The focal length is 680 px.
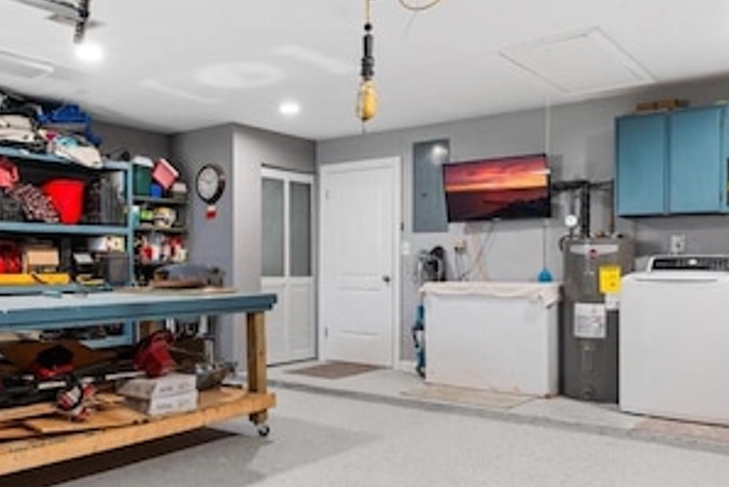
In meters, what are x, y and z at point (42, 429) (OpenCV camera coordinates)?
(-1.50, 0.87, 2.91)

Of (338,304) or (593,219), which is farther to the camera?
(338,304)

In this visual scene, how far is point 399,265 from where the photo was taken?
7314mm

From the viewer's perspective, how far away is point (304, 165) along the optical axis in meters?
7.70

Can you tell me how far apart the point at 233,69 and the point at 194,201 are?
2259 millimetres

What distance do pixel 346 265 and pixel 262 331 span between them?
3.35m

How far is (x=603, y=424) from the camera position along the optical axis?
4972mm

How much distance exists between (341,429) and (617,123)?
3347 millimetres

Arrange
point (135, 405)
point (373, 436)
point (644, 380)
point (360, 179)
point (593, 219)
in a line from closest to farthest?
point (135, 405) < point (373, 436) < point (644, 380) < point (593, 219) < point (360, 179)

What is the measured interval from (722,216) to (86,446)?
16.5 feet

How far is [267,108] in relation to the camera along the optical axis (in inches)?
244

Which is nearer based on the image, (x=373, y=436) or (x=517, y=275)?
(x=373, y=436)

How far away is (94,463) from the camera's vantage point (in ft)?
11.4

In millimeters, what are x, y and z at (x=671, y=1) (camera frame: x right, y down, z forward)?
(1611, -1311, 4099)

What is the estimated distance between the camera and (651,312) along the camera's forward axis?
5.26 metres

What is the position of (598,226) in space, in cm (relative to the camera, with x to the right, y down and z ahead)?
(193, -13, 630)

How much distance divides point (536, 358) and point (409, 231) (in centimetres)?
197

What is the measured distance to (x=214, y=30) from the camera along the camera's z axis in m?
4.13

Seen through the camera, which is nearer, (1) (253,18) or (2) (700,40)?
(1) (253,18)

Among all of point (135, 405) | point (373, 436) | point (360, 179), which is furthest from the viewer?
point (360, 179)

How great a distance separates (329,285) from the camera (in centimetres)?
774

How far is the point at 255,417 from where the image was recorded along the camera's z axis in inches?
165

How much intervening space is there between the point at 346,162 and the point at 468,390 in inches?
114
